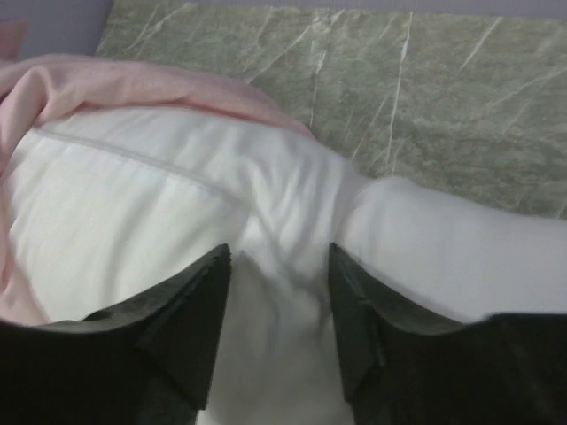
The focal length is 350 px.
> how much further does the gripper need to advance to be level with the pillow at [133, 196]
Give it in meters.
approx. 0.036 m
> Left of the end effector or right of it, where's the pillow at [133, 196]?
left
